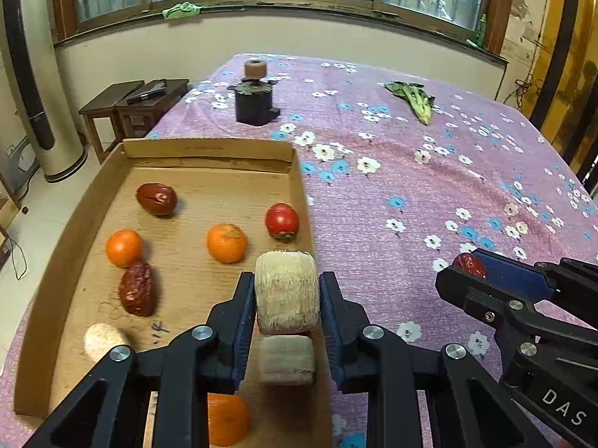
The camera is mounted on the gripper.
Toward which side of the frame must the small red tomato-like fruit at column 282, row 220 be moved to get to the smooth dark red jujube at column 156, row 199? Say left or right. left
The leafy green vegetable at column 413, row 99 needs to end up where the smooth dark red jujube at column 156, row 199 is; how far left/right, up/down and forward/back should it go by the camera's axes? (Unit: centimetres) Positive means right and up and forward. [-36.9, -20.9, -25.1]
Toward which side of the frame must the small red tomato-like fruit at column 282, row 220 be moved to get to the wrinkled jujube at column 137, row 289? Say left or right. left
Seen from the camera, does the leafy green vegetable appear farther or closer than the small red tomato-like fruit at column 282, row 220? farther
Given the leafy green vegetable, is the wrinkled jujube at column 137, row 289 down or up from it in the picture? down
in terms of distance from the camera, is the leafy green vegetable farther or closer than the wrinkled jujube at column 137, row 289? farther
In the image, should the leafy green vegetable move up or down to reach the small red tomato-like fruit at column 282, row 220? down
